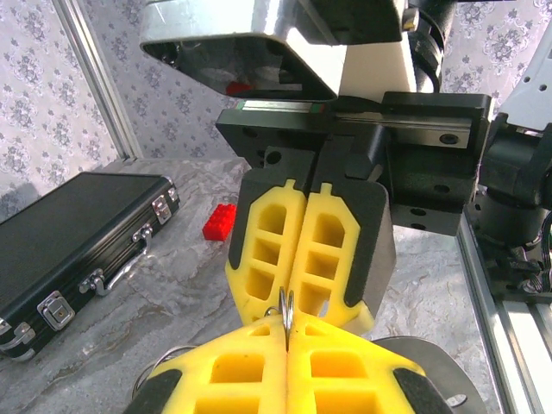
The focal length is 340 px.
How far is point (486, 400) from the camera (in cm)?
27.2
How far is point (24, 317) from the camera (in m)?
0.342
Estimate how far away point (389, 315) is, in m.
0.351
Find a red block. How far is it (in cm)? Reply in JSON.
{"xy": [220, 222], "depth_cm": 49.4}
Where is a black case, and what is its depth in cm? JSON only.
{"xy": [69, 228], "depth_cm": 44.4}
